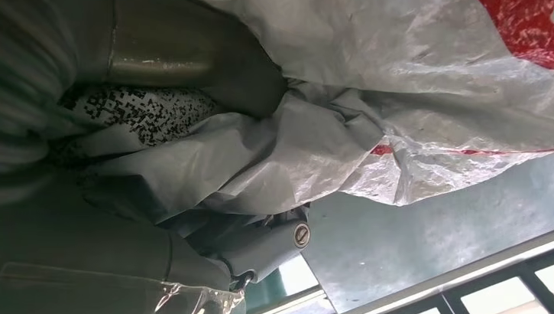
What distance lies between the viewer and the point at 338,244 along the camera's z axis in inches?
16.65

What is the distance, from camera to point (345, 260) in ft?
1.491

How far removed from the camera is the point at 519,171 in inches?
14.89

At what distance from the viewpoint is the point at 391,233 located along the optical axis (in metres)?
0.425

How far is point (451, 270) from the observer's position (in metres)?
0.534

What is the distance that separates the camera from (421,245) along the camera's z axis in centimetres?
46.3

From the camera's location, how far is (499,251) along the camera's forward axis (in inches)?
20.46
